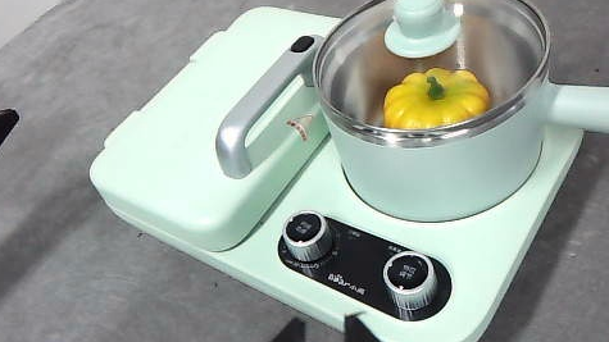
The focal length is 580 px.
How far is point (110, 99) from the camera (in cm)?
71.4
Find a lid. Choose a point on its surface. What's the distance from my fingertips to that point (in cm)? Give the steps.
Where the fingertips would meet: pixel (326, 336), depth ~ 12.3 cm
Lid: pixel (431, 40), depth ~ 36.8 cm
Forward = object depth - fingertip depth = 36.8 - 12.3 = 24.5 cm
Right of the fingertips ~ 6.9 cm
Down from the fingertips ~ -13.0 cm
Distance = sqrt(forward**2 + right**2 + down**2) = sqrt(24.5**2 + 6.9**2 + (-13.0)**2) = 28.6 cm
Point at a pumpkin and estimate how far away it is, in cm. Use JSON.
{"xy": [436, 99], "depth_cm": 41.7}
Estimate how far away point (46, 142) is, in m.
0.689
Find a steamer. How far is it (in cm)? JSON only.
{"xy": [446, 156], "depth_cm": 35.8}
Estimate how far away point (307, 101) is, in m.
0.468
